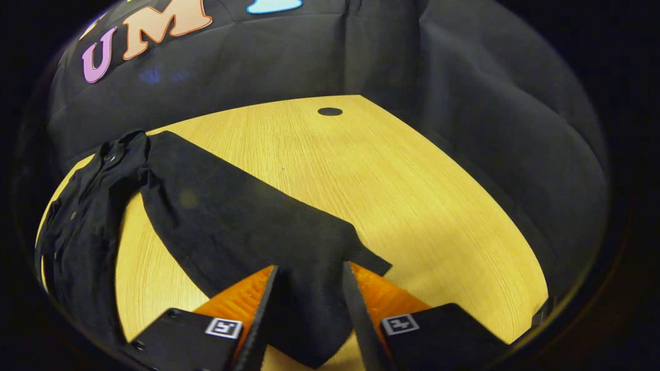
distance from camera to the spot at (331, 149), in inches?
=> 10.9
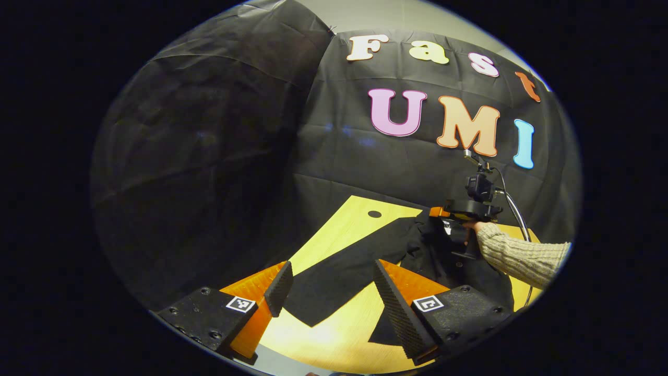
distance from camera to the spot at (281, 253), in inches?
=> 37.4
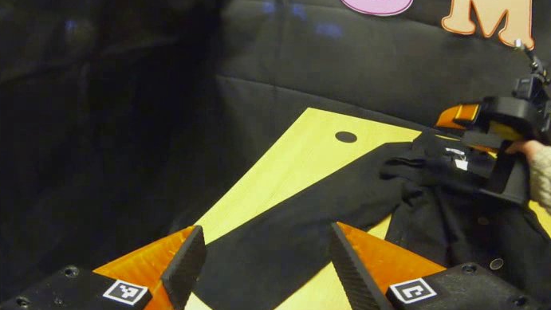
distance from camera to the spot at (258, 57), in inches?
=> 33.5
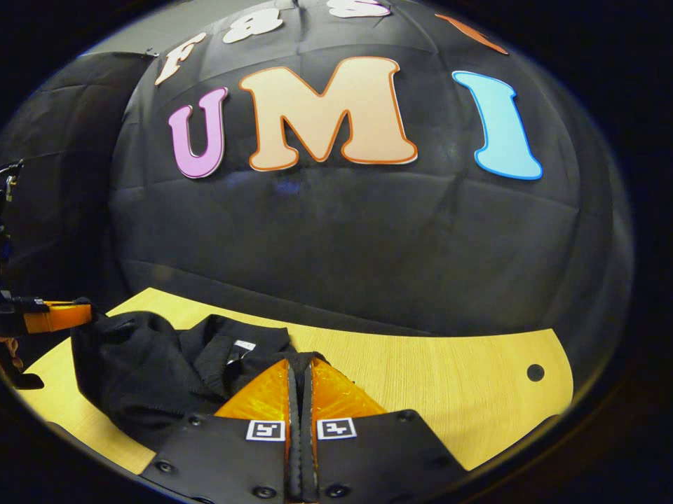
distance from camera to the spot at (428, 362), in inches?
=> 11.8
